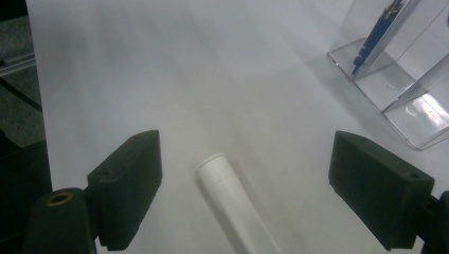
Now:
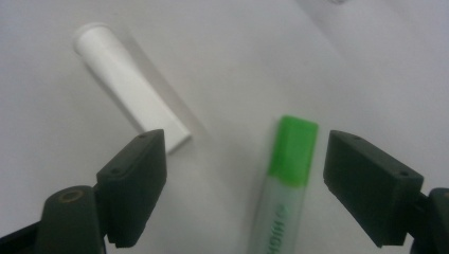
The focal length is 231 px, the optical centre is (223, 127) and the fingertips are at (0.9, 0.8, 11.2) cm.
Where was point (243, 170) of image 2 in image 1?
out of view
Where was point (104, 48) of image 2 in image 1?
[222, 177]
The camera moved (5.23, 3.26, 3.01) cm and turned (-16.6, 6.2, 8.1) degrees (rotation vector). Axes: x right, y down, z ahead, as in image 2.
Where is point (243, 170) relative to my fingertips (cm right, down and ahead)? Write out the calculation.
Same point in image 1: out of view, so can't triangulate
Depth ~ 14.7 cm
Right of the camera = (x - centre x) * depth / focal length = (243 - 223) * 14.7 / 231 = 1.3 cm
Down from the camera = (y - centre y) * depth / focal length = (170 - 127) * 14.7 / 231 = 2.7 cm
From the fingertips = (right, down, depth) - fingertips = (1.3, 2.7, 14.7) - (0.9, 0.8, 11.2) = (0.4, 1.9, 3.5) cm
If I closed now, would that point be between the fingertips? no
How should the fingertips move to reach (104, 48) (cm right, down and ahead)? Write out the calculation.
Same point in image 1: (222, 177)
Lens distortion: small
With the camera's turn undone = (222, 177) rotated by (16.6, -6.2, -8.1) degrees = (199, 111)
Parallax in x = 199 - 104 = 95 px
Pixels from centre = 199 - 223 = -24 px
Depth = (focal length * move right - pixels from centre * move ahead) / parallax = (231 * 5.23 - (-24) * 3.01) / 95 = (1208.13 - (-72.24)) / 95 = 1280.37 / 95 = 13.5 cm
Right of the camera ~ -7.1 cm
Down from the camera ~ -4.7 cm
From the fingertips = (right, down, depth) - fingertips = (-7.1, -4.7, 13.5) - (0.9, 0.8, 11.2) = (-8.0, -5.5, 2.3) cm
If I closed now, would that point be between the fingertips? no
